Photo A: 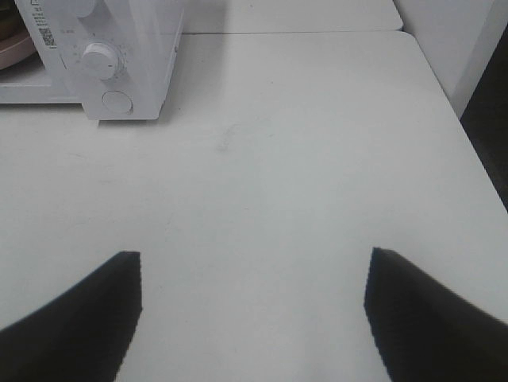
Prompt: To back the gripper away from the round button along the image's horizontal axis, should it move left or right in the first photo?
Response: right

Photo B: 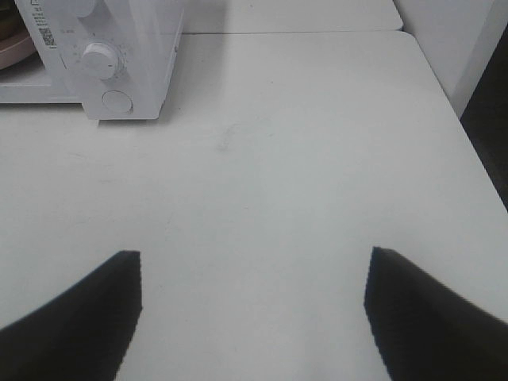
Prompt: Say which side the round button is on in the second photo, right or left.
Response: left

